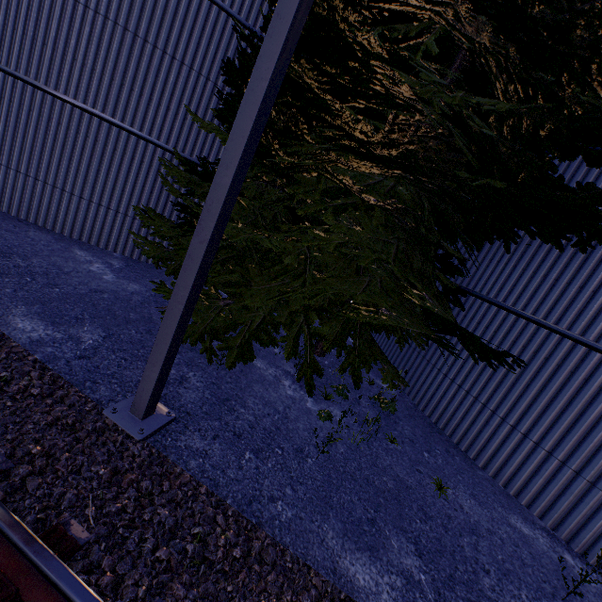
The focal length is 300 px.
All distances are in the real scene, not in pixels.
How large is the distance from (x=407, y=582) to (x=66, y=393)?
3.80 m

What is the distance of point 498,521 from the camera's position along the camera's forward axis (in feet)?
14.2

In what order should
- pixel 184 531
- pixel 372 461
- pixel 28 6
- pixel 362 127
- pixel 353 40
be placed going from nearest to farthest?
pixel 184 531 < pixel 362 127 < pixel 353 40 < pixel 372 461 < pixel 28 6

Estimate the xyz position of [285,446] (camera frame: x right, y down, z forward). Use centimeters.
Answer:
(-19, 184, 383)

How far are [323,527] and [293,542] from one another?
1.34 ft

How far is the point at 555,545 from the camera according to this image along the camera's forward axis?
173 inches

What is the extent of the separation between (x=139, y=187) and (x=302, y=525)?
747cm

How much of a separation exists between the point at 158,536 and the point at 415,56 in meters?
6.46

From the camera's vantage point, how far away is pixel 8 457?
220 cm

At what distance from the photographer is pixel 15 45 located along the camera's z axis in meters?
5.96

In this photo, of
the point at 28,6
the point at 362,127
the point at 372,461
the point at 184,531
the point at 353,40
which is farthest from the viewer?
the point at 28,6

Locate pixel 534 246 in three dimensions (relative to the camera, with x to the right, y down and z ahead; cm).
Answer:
(443, -104, 572)

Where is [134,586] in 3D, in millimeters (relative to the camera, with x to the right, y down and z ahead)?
(-1026, 1753, 1857)

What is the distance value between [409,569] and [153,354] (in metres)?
3.32

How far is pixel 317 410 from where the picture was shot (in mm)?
4909

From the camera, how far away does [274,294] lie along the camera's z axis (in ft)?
18.2

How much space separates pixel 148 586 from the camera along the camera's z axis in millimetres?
1884

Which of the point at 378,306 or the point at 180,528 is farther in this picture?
the point at 378,306

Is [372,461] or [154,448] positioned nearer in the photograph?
[154,448]

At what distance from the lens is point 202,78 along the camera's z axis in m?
6.72

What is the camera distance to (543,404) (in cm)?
504

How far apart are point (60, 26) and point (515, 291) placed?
1029 centimetres
